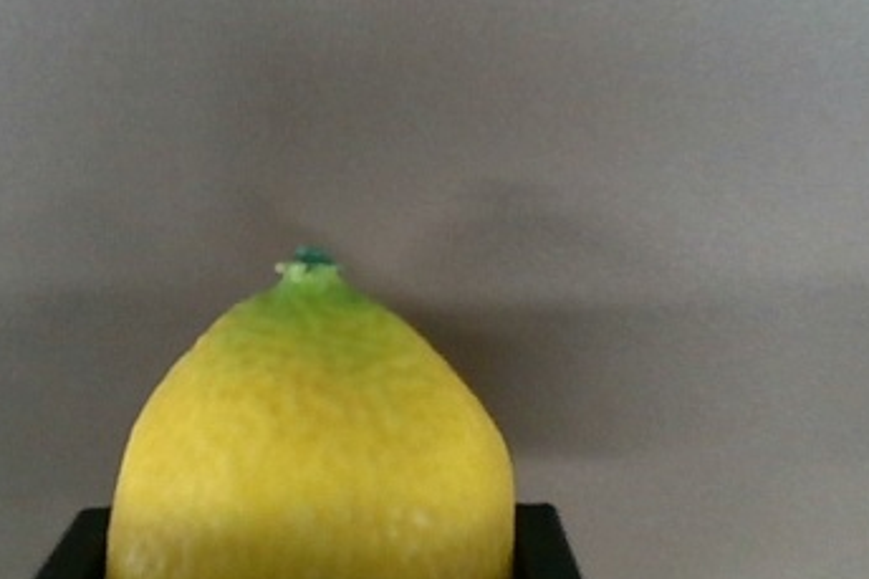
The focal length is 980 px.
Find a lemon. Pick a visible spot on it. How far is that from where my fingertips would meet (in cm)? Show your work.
Where the fingertips would meet: pixel (318, 542), depth ≈ 16.4 cm
Lemon: pixel (317, 504), depth ≈ 12.4 cm
Ahead = object depth − fingertip depth = 12.4 − 16.4 = -4.0 cm
Right of the fingertips ≈ 0.2 cm
Down from the fingertips ≈ -1.9 cm
Distance = √(ahead² + right² + down²) = √((-4.0)² + 0.2² + (-1.9)²) = 4.4 cm
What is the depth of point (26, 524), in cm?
21.8
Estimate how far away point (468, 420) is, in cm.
14.8
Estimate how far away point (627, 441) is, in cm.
19.1
